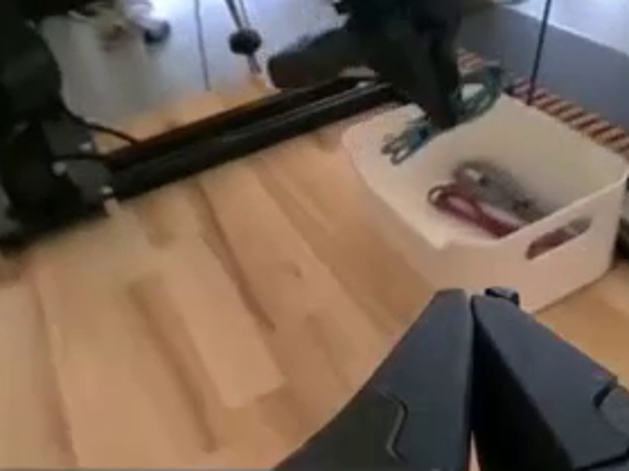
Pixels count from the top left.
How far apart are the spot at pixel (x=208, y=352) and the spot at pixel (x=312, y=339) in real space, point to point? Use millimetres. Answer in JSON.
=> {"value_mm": 74}
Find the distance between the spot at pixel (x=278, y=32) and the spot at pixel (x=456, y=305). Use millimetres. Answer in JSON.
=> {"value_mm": 3406}
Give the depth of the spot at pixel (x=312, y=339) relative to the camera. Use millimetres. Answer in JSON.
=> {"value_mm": 519}
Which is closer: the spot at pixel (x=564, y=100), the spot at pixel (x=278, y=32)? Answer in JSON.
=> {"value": "spot at pixel (x=564, y=100)"}
